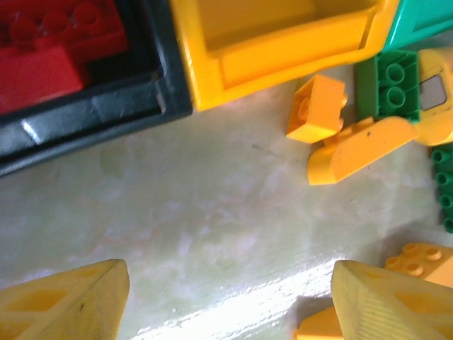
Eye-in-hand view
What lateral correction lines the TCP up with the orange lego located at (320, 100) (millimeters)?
Right by 51 millimeters
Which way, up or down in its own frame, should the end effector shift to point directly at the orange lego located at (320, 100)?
Up
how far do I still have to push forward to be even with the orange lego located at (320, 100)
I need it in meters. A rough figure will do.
About 0.09 meters
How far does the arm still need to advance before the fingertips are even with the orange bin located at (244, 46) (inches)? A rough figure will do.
About 3 inches
